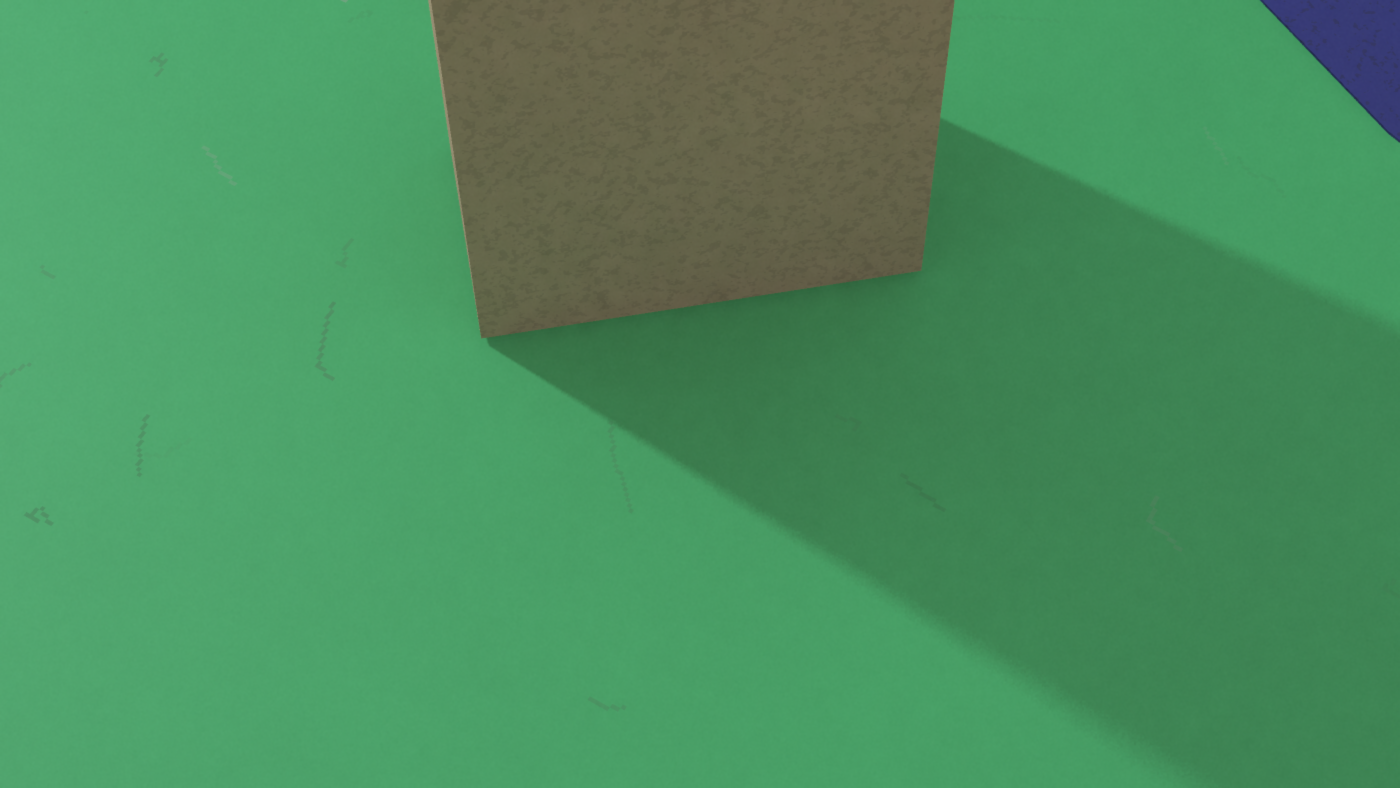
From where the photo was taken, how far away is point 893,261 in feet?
1.33

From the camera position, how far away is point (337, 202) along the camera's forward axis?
41.7cm

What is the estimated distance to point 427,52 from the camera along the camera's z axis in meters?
0.43

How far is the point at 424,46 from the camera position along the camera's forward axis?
435mm

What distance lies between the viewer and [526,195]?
0.37 meters

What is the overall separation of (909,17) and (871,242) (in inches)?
2.17

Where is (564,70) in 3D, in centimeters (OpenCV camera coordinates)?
(-1.9, -4.6, 34.8)

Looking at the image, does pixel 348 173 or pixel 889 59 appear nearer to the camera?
pixel 889 59

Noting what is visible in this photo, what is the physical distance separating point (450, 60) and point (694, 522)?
0.282 feet

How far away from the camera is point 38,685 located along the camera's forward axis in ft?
1.21

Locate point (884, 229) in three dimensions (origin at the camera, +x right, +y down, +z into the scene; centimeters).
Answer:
(3.0, -2.7, 39.6)

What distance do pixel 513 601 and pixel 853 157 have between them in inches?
3.40

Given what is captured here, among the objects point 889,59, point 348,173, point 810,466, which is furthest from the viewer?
point 348,173

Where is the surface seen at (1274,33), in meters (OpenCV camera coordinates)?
(0.103, -0.064, 0.436)

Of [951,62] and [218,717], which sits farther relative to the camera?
[951,62]

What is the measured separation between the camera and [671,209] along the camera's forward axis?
38.1cm

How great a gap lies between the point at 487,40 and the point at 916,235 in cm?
9.1

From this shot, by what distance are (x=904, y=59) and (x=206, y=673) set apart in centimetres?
14.0

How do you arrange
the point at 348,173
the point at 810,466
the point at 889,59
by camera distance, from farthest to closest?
the point at 348,173, the point at 810,466, the point at 889,59

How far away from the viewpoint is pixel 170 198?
0.42m

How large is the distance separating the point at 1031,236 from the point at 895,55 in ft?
0.21

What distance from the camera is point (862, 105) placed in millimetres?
367
